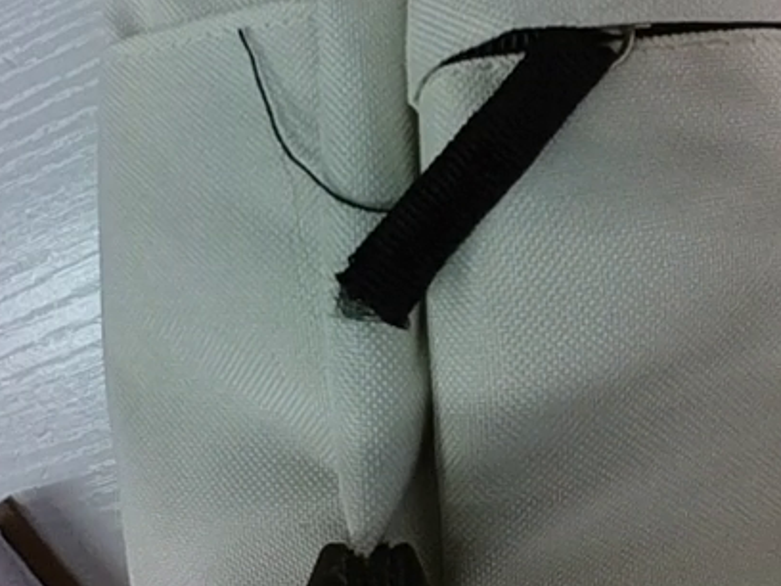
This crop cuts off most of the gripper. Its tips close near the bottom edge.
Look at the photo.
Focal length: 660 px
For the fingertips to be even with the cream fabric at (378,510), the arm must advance 0.6 cm.
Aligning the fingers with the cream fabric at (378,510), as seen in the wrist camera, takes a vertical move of 0.7 cm up.
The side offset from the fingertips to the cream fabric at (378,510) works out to 0.2 cm to the left.
